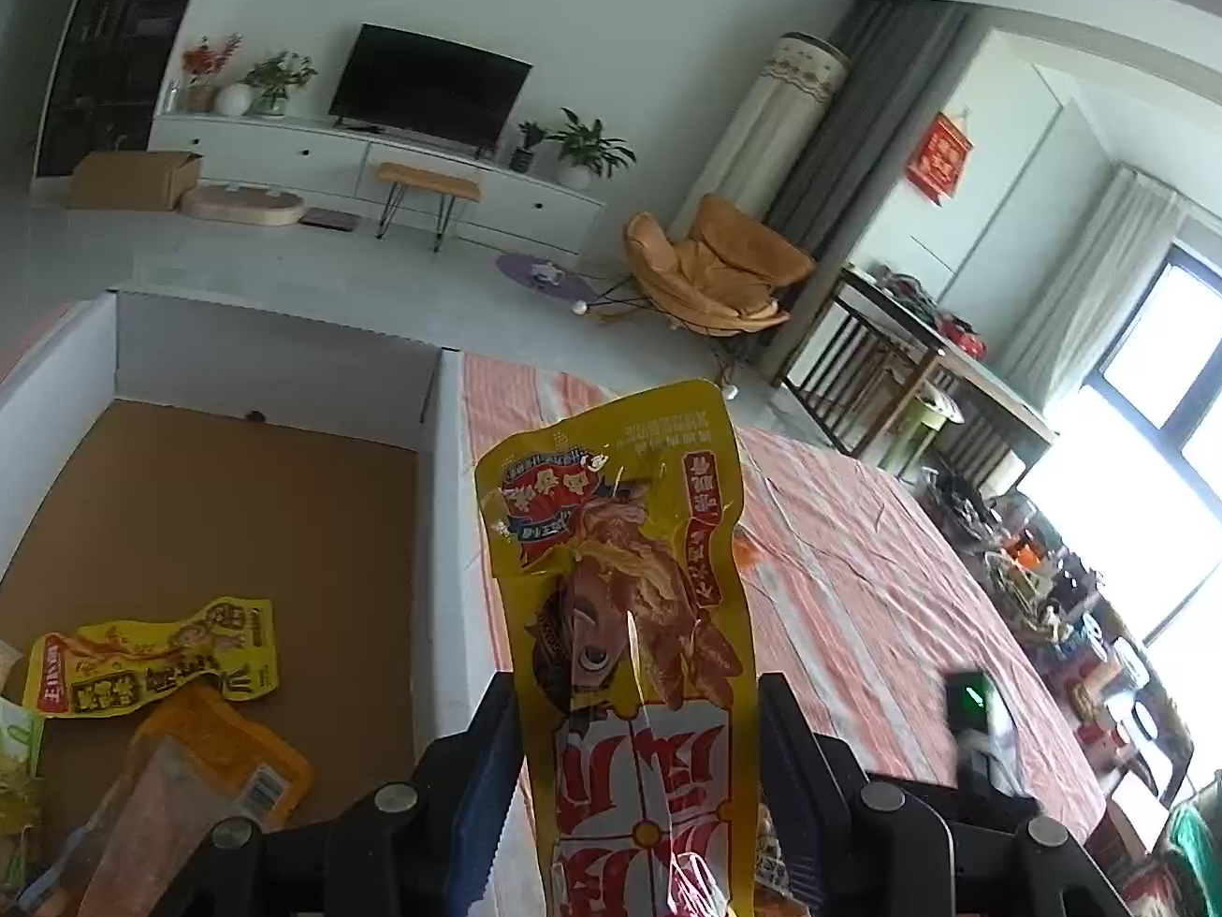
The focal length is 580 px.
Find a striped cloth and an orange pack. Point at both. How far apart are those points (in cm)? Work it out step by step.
Striped cloth: at (865, 604), depth ≈ 61.7 cm
Orange pack: at (610, 511), depth ≈ 12.2 cm
Difference in the image plane ≈ 27.7 cm
Depth difference = 61.7 - 12.2 = 49.5 cm
Straight-line distance = √(difference in the image plane² + depth difference²) = √(27.7² + 49.5²) = 56.7 cm
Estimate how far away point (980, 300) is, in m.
2.69
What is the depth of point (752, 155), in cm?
234.8
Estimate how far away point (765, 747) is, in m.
0.11
